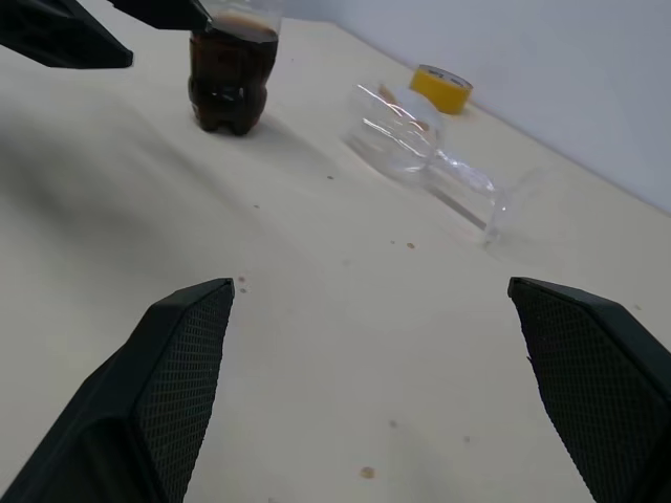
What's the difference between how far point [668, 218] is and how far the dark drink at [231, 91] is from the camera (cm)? 24.3
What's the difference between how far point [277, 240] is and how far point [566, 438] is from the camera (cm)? 17.1
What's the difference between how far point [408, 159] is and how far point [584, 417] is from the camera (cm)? 33.3
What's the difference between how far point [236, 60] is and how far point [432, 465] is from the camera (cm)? 12.4
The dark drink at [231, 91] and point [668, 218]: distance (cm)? 58.6
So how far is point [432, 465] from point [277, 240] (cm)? 14.5
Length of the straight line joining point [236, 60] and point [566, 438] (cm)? 29.9
